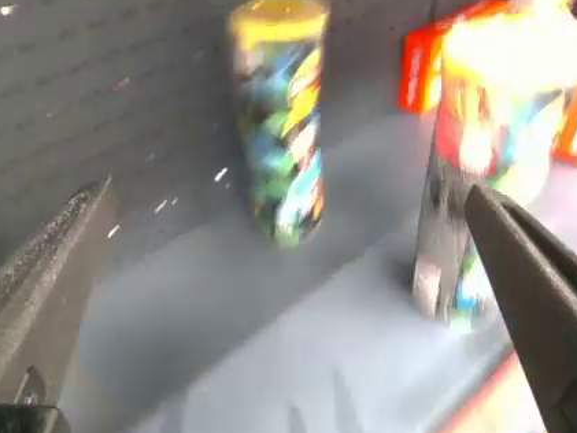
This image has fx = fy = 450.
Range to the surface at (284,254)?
approx. 428 mm
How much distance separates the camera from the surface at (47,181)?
approx. 330 mm
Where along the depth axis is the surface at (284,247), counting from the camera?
approx. 435 mm
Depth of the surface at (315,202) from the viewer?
approx. 441 mm
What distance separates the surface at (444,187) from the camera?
approx. 298 mm
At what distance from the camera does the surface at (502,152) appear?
approx. 266 mm
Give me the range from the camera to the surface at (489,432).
approx. 295 mm
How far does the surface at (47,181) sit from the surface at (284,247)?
approx. 217 mm
